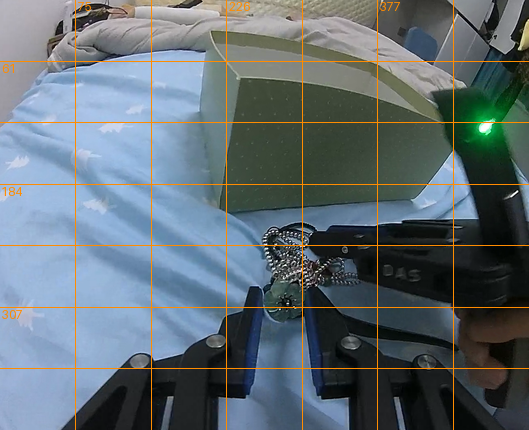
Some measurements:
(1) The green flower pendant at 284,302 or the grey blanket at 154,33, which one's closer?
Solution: green flower pendant
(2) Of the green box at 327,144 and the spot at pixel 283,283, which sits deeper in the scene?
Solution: green box at 327,144
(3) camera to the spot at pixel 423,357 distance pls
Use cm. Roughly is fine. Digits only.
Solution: 6
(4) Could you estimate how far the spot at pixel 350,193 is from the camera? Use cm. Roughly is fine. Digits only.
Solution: 22
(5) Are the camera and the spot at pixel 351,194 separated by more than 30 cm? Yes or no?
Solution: no
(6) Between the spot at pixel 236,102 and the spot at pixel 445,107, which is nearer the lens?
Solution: spot at pixel 445,107
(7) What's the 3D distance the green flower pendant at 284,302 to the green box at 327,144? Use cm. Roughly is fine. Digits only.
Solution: 11
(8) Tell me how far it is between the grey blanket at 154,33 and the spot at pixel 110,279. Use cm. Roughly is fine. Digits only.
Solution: 61
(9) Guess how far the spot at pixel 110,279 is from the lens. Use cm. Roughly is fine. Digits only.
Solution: 14
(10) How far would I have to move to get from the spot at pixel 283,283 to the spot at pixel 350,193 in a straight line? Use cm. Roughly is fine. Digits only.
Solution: 13
